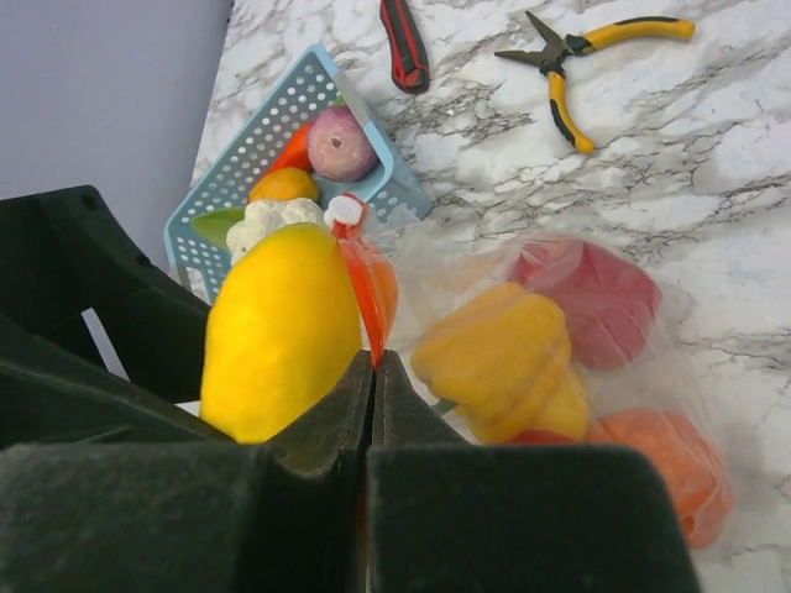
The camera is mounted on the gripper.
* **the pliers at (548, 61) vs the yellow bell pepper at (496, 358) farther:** pliers
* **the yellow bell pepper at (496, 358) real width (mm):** 80
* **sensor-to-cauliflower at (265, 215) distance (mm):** 483
